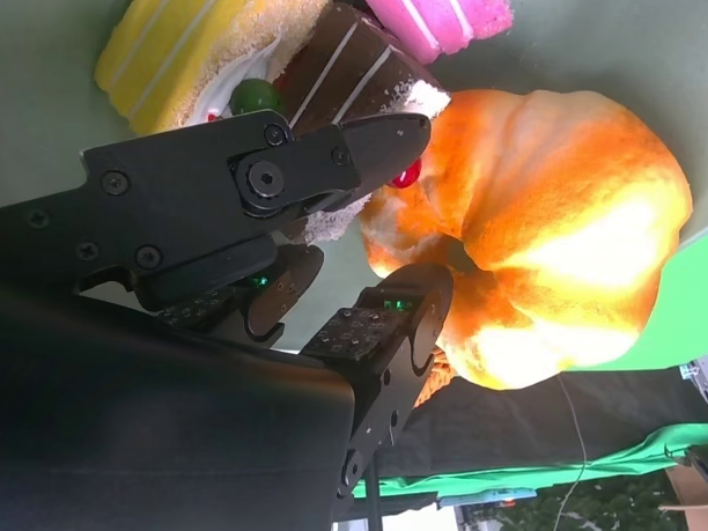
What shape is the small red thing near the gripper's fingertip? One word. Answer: Round
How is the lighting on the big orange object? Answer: It is very bright, with parts of its surface overexposed to near white.
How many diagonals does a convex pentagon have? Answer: A convex pentagon has five diagonals.
Say the depth of the yellow cake at column 184, row 51. Answer: 121 millimeters
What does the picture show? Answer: A black robotic gripper is reaching near yellow, brown and pink cake-like items and a large, puffy orange bread-like object.
What's the camera depth reading for the point at column 419, row 60? Answer: 139 millimeters
Work out how far the pink cake at column 443, row 15 is from the brown cake at column 340, row 86. Answer: 37 millimeters
